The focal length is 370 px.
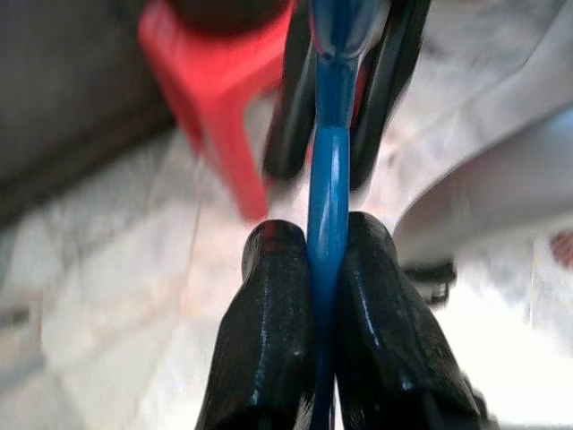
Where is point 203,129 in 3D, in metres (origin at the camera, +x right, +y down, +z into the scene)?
(-0.170, -0.168, 0.717)

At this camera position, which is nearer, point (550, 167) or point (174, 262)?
point (550, 167)

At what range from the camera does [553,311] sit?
77.3 centimetres

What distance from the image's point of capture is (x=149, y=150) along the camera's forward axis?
1036 millimetres

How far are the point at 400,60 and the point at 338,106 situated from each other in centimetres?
5.0

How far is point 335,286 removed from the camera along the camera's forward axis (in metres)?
0.08

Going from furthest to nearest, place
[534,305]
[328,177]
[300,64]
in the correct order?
[534,305] > [300,64] > [328,177]

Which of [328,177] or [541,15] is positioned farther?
[541,15]

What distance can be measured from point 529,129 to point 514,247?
67.7 cm

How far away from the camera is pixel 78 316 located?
90.6cm

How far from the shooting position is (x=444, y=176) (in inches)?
13.51

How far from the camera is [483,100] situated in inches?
37.10

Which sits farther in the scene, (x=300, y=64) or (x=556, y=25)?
(x=556, y=25)

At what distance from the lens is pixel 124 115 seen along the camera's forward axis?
88.8 centimetres

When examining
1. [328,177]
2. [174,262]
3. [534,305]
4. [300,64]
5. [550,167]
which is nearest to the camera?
[328,177]

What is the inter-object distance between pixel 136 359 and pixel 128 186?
0.45 meters

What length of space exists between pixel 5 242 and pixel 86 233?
0.24 m

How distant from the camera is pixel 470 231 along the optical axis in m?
0.33

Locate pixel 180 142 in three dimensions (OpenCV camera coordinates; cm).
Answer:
(-31.0, -20.3, 102.8)

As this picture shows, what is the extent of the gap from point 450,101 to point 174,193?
769 mm

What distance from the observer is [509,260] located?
82.0 cm

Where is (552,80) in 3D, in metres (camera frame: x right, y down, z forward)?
(0.672, -0.345, 0.933)

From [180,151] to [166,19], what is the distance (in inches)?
14.85
